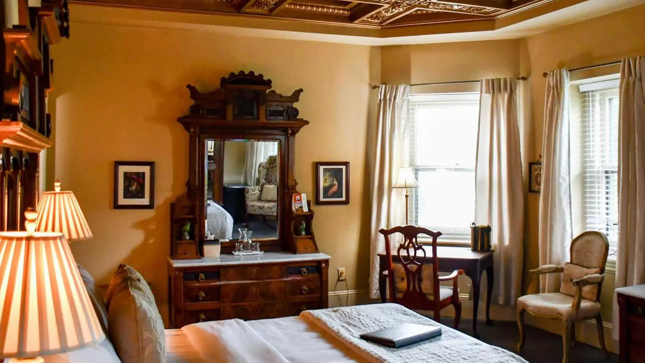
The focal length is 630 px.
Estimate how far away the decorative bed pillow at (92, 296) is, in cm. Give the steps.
Endpoints: (79, 264), (107, 337)
Physical size ≈ 34.2 cm
Apparent size = √((107 - 79)² + (337 - 264)²) = 78 px
Distance = focal length × physical size / apparent size = 630 × 34.2 / 78 = 276.2 cm
